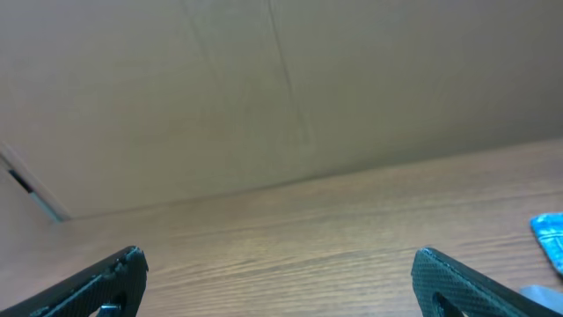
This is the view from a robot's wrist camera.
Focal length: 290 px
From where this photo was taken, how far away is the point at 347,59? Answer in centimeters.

51.9 cm

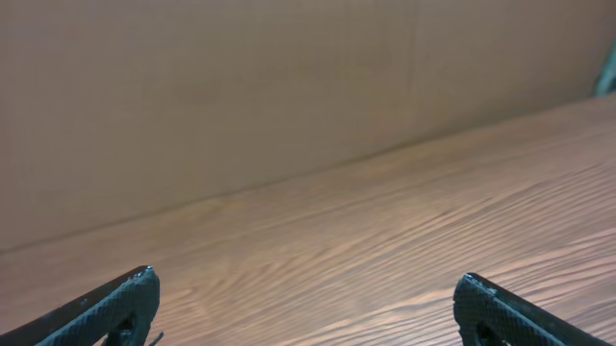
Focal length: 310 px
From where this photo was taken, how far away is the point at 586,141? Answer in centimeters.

56.3 cm

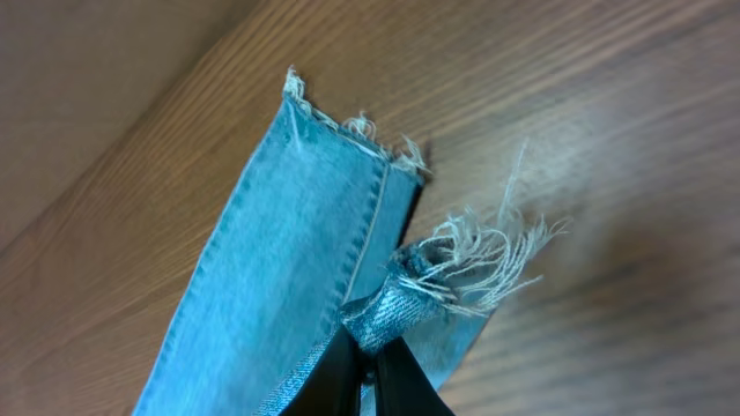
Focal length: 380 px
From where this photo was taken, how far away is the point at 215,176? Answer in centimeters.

30.5 cm

